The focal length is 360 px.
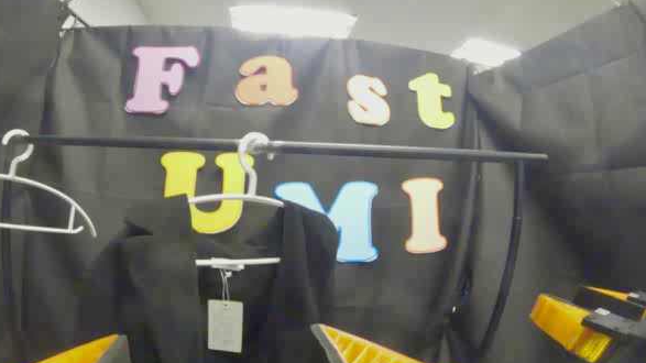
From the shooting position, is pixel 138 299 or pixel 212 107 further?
pixel 212 107

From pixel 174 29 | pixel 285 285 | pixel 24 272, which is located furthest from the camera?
pixel 174 29

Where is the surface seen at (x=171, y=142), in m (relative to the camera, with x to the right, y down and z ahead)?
(-0.226, -0.067, 0.488)

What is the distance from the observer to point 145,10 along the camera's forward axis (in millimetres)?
2807

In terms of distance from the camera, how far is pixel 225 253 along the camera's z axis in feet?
1.618

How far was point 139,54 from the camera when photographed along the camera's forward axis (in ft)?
4.389

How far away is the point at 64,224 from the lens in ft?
3.509

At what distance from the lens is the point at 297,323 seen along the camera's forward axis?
487 millimetres

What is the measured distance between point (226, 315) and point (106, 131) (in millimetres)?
1210

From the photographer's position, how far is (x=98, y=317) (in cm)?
30.4

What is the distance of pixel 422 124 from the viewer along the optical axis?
3.868 ft

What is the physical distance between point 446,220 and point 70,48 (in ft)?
5.968

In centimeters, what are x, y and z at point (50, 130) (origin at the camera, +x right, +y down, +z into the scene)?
(-114.0, -24.2, 114.4)

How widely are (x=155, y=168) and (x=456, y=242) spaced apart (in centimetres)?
114.8

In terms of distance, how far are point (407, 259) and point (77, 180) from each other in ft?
4.247

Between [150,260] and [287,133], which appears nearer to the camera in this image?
[150,260]

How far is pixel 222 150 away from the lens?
1.643 ft

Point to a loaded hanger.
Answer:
(249,196)
